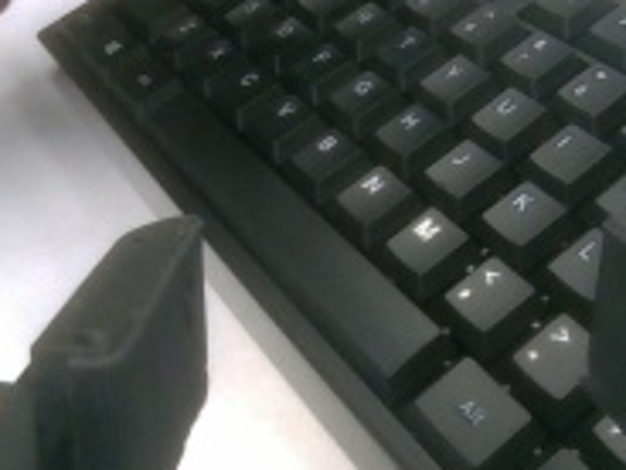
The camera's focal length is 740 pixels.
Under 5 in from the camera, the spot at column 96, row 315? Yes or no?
Yes
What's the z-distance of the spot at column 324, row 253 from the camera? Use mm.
Approximately 166 mm.
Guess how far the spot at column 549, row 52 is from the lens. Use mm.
The depth is 183 mm.
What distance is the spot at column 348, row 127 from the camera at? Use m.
Approximately 0.190 m.
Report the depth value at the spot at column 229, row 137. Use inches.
Looks like 7.8 in.
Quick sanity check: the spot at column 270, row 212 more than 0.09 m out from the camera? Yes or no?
Yes
